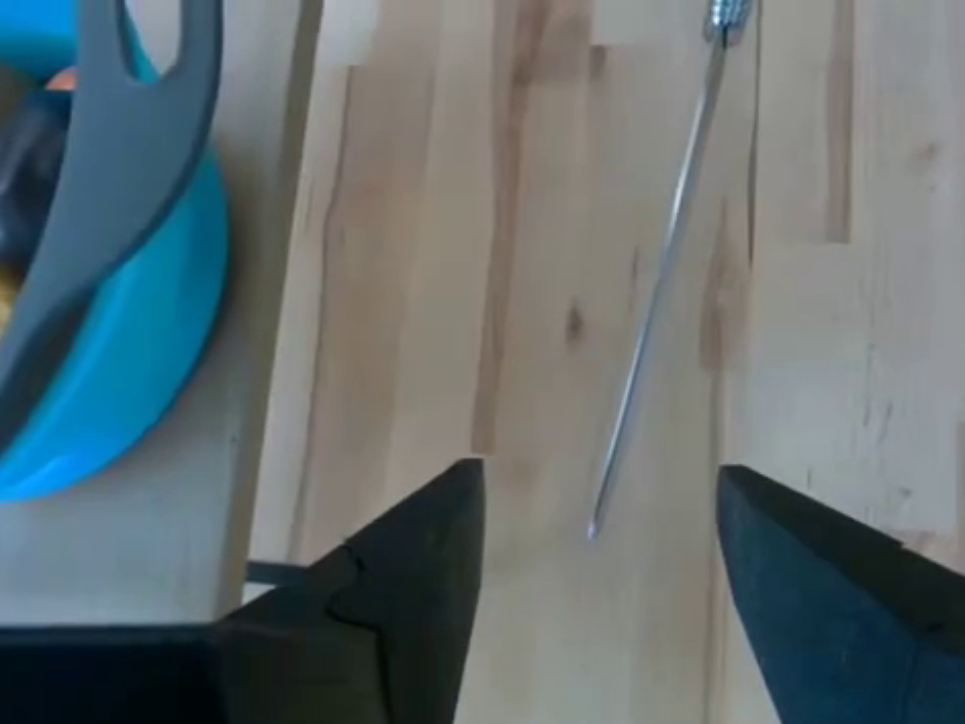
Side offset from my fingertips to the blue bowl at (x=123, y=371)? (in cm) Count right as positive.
-11.5

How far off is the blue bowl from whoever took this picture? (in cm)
16.5

